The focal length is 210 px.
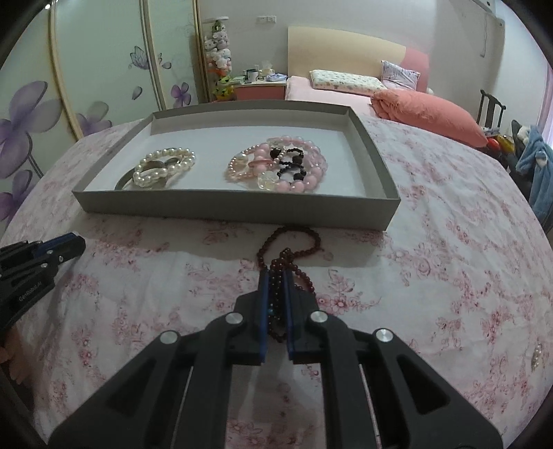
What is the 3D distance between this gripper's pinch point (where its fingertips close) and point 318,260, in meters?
0.033

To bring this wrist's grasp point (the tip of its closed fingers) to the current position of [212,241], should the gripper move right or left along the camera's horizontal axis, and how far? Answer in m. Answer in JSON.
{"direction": "left", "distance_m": 0.048}

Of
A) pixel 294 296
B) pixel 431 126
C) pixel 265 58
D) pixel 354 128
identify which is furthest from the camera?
pixel 265 58

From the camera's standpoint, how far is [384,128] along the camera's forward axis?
0.296m

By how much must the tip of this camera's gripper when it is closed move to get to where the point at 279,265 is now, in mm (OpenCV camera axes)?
(2, -10, 7)

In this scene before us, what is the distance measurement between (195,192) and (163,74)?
1.683m

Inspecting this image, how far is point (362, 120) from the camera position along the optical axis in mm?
312

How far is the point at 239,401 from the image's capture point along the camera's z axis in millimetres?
84

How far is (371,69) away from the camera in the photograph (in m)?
1.500

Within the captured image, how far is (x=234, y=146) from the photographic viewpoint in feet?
0.796

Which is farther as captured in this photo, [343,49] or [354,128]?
[343,49]

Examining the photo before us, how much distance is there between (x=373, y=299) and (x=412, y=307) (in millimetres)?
31

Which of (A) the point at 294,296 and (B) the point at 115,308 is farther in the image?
(B) the point at 115,308

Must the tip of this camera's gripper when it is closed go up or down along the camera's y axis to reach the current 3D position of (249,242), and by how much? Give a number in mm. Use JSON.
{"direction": "up", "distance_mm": 24}

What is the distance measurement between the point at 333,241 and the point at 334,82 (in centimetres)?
173.8

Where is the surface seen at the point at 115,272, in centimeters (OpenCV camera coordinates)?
(-13.0, 3.9, 13.4)

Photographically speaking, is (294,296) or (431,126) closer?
(294,296)

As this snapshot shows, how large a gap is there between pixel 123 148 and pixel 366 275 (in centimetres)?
33.6

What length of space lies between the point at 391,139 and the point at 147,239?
339 millimetres

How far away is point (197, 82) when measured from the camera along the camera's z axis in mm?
1666

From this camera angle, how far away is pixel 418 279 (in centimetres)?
12.7

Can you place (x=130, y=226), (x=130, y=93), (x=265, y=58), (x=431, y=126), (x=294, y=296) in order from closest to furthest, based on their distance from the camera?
(x=294, y=296)
(x=130, y=226)
(x=431, y=126)
(x=130, y=93)
(x=265, y=58)

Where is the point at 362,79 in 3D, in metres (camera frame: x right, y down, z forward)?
(0.765, -1.289, 1.431)

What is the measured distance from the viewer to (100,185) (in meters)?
0.202

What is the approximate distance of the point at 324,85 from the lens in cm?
139.3

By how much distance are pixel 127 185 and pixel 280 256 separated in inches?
7.93

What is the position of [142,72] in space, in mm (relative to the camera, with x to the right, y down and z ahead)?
(-891, -1024, 921)
